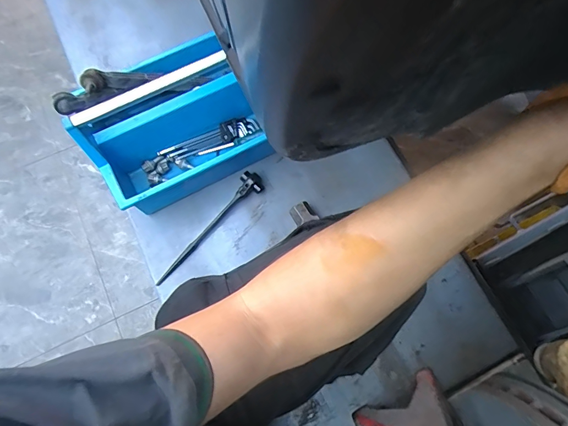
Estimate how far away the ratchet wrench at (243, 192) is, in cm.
76.8
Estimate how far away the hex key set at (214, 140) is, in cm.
84.2
